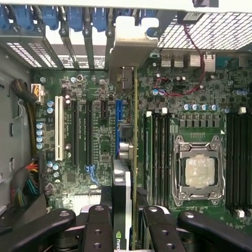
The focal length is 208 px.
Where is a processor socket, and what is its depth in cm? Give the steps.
Position in the image: (199, 172)
Endpoints: (198, 142), (198, 199)
Span in pixels = 199 - 142 = 57 px
Real span ≈ 8.3 cm
Depth = focal length * real span / span in pixels = 208 * 8.3 / 57 = 30.3 cm
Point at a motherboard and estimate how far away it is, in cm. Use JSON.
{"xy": [81, 94], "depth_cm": 29.0}
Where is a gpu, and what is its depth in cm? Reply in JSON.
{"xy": [124, 181], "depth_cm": 12.6}
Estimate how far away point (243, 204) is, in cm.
30.2
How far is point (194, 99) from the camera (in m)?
0.299
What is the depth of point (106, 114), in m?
0.285
